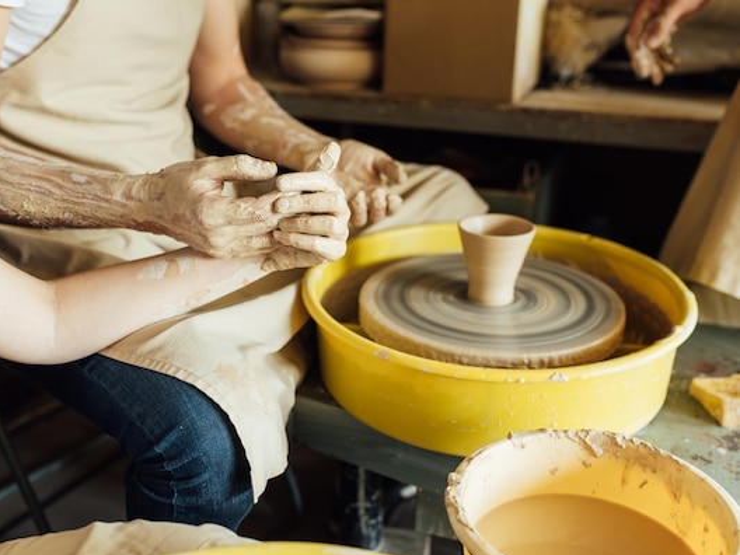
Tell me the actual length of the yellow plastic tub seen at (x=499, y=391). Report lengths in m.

0.406 metres

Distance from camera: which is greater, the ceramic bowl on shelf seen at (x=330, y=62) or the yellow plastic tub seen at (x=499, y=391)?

the ceramic bowl on shelf

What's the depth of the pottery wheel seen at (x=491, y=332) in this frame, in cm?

150.3 centimetres

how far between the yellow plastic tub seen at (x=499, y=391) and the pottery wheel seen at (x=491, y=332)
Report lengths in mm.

145 millimetres

